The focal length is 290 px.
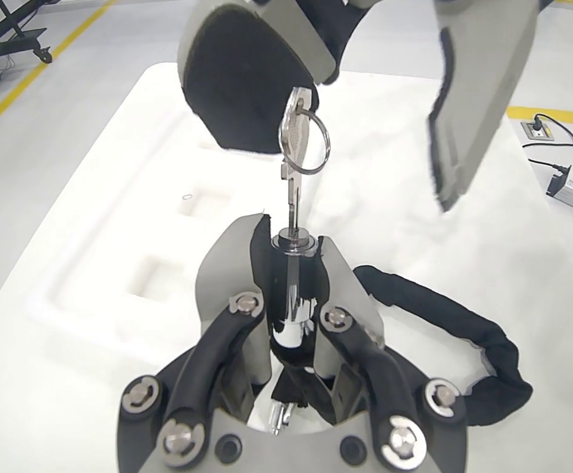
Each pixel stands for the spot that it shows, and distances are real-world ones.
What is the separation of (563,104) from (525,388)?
181.6 cm

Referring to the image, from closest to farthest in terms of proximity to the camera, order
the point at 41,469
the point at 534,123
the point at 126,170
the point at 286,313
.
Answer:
1. the point at 286,313
2. the point at 41,469
3. the point at 126,170
4. the point at 534,123

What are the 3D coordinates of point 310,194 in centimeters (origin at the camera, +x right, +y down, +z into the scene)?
(2.8, -5.1, 35.3)

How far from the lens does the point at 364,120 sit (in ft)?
1.397

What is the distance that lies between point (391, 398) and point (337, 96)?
0.474 metres

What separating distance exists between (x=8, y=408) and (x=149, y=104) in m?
0.417

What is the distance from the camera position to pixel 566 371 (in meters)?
0.230

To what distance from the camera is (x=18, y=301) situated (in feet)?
0.943

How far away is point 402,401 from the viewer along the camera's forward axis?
0.064m

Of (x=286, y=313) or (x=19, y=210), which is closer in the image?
(x=286, y=313)

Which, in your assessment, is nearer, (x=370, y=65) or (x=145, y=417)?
(x=145, y=417)

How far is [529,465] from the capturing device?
0.197m

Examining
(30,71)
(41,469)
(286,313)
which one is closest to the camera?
(286,313)

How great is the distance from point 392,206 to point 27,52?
9.374ft

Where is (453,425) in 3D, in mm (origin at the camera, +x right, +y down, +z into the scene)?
(39, 44, 64)

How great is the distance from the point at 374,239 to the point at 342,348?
25.2 centimetres

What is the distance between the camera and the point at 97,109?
4.910 feet

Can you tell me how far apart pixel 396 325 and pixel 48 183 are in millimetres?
1504

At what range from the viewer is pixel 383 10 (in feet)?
6.505

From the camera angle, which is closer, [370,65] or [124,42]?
[370,65]

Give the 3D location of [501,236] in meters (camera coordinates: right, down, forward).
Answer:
(0.237, 0.000, 0.309)

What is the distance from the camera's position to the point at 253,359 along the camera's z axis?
0.088 m

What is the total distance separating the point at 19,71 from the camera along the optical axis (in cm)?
182.2
